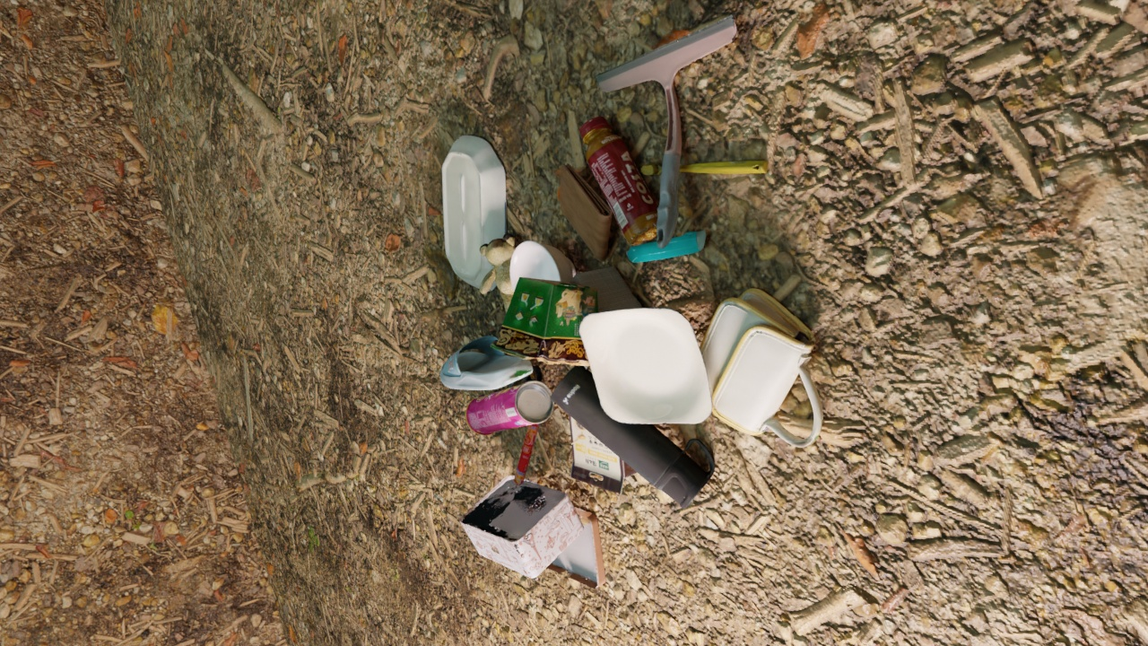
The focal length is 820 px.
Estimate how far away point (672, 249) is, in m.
1.093
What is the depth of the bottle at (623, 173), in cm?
109.9
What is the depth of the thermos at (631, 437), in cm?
115.4
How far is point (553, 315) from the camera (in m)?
1.056
